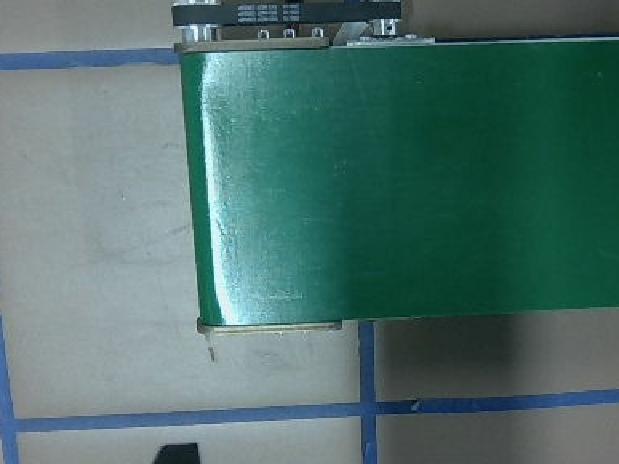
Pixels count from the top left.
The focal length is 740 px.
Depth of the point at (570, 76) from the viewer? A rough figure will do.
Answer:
38 centimeters.
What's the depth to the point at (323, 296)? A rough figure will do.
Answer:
41 centimeters.
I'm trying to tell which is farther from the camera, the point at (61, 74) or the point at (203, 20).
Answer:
The point at (61, 74).
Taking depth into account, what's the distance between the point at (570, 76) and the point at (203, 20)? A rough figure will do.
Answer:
19 centimeters.
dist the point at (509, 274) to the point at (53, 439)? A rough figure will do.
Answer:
32 centimeters.
